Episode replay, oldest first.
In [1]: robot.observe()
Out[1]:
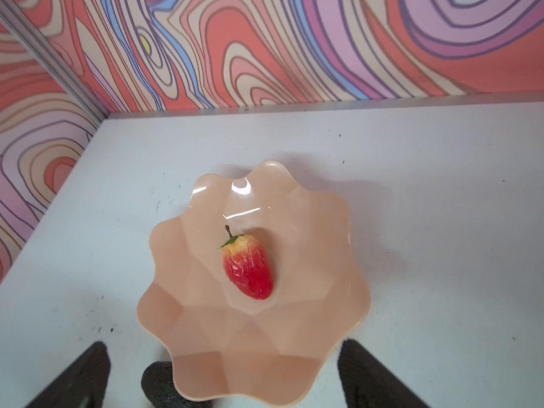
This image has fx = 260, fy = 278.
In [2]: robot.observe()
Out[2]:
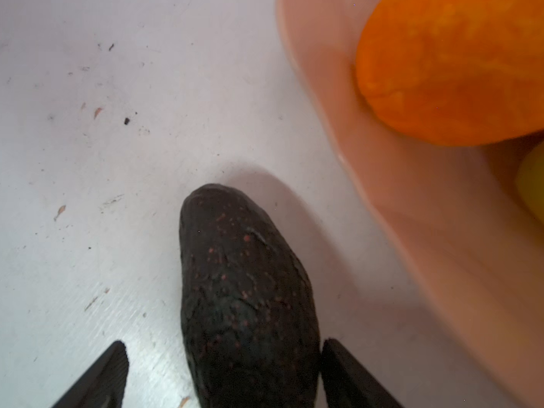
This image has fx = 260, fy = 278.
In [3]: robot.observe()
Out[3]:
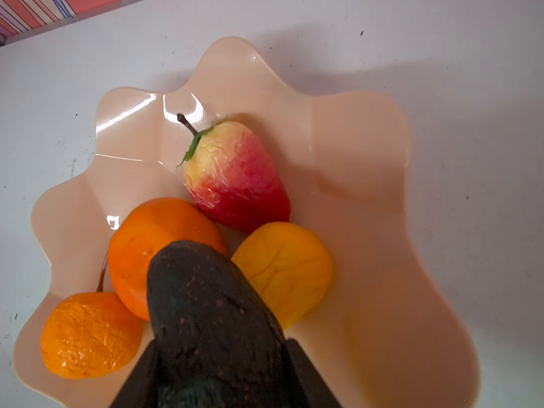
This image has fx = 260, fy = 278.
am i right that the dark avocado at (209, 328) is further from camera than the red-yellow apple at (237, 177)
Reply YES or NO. NO.
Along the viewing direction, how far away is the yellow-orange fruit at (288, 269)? Maybe 12.6cm.
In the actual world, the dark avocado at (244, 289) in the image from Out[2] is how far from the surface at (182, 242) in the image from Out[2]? I get 3.7cm.
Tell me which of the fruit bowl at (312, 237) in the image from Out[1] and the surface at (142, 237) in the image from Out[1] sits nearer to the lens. the fruit bowl at (312, 237) in the image from Out[1]
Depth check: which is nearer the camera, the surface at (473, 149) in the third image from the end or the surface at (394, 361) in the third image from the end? The surface at (394, 361) in the third image from the end, it seems.
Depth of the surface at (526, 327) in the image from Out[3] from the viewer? I'd say 15.5cm.
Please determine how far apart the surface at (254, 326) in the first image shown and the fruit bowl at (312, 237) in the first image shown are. That's roughly 11.9cm.
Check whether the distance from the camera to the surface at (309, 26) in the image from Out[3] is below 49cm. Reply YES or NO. YES.
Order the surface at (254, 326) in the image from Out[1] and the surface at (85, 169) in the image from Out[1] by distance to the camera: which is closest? The surface at (254, 326) in the image from Out[1].
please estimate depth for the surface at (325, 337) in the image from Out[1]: Depth: 24.9cm.
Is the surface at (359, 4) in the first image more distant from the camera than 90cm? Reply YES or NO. NO.
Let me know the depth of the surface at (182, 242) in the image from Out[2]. Close to 10.5cm.
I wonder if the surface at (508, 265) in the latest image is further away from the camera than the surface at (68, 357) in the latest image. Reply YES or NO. YES.
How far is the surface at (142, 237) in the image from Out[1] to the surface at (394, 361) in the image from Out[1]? It's about 37.3cm.
